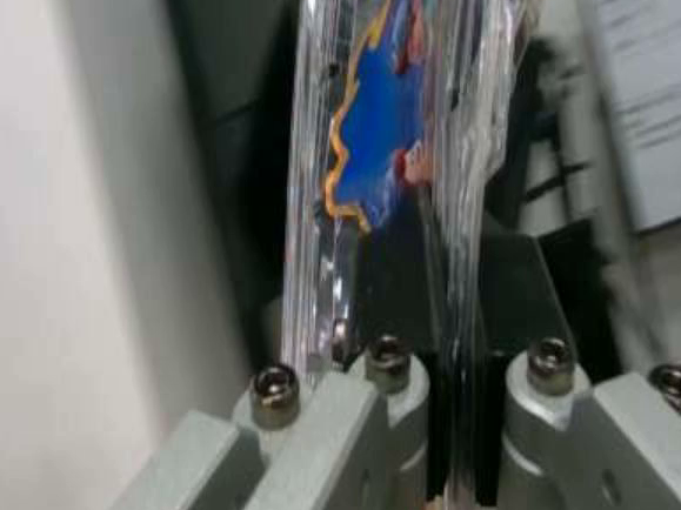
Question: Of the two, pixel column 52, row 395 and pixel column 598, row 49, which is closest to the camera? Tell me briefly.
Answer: Pixel column 52, row 395, it seems.

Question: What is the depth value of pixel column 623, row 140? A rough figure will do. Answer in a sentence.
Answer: It's about 86 in away.

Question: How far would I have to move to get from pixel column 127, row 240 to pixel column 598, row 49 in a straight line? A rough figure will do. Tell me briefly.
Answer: 79 in or so.

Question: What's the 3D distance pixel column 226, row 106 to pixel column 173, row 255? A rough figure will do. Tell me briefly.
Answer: Close to 8 in.

